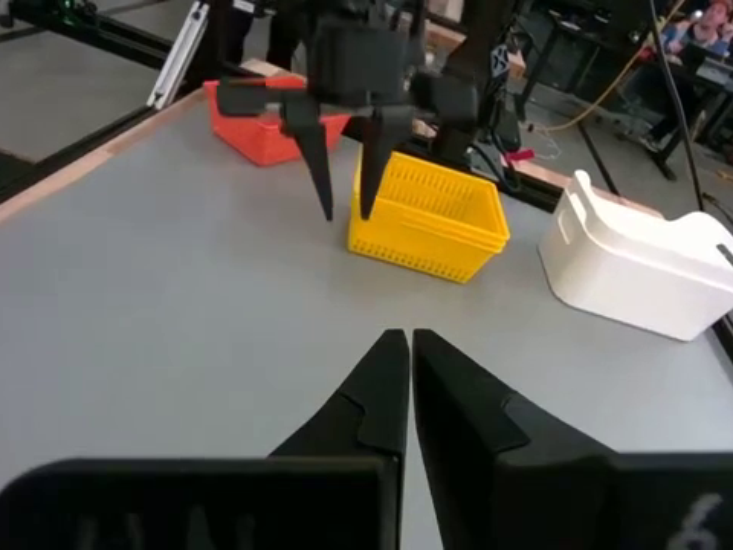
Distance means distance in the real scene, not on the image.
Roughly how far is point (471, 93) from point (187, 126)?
0.38m

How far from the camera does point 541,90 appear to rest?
3.86 m

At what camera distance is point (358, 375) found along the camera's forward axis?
8.2 cm

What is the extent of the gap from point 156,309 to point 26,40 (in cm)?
299.6

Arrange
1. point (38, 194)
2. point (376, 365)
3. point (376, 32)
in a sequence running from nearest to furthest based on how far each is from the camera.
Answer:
point (376, 365)
point (376, 32)
point (38, 194)

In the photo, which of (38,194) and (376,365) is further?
(38,194)

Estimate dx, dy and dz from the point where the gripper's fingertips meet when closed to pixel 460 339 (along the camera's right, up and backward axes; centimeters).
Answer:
(7.0, -3.9, -32.7)

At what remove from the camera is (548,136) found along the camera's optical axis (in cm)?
351.2

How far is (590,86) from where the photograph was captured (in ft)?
12.18

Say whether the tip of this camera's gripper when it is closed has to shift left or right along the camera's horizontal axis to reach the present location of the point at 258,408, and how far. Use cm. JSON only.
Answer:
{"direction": "left", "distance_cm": 8.2}

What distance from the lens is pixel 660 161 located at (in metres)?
3.79

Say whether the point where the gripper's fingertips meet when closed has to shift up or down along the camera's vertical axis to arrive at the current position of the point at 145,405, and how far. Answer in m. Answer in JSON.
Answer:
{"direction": "down", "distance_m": 0.062}

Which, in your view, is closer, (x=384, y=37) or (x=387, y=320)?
(x=384, y=37)

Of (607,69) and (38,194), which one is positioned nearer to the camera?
(38,194)

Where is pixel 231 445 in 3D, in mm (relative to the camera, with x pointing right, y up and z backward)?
(-81, -102, -301)

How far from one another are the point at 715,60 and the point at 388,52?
13.645ft

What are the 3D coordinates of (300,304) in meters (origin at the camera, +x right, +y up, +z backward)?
(-0.054, -0.024, -0.413)

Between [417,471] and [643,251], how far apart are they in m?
0.32

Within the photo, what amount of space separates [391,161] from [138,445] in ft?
1.22

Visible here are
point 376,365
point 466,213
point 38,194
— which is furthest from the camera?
point 466,213

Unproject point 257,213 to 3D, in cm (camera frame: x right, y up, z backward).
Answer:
(-10.8, 6.1, -49.6)

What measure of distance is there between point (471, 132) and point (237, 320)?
0.46m

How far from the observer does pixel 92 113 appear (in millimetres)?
2196

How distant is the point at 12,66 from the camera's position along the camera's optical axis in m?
2.32

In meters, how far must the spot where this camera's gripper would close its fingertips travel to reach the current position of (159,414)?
0.25

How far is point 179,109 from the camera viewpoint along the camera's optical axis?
24.40 inches

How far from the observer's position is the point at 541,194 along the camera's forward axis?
0.72 m
